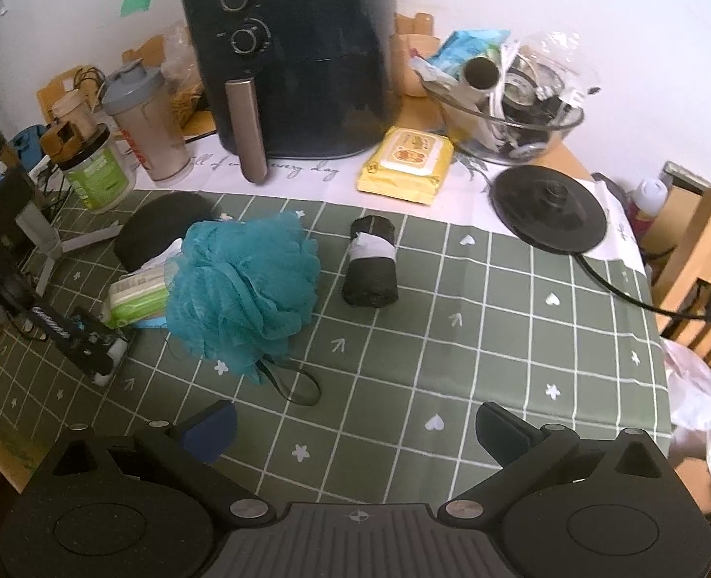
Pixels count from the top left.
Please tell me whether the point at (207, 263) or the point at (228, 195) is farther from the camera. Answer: the point at (228, 195)
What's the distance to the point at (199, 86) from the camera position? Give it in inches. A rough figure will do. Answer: 24 inches
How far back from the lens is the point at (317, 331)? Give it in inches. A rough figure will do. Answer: 13 inches
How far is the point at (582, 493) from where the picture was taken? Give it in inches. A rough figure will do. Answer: 2 inches
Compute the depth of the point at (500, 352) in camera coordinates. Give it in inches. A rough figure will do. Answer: 12 inches
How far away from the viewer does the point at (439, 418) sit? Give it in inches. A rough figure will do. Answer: 11 inches
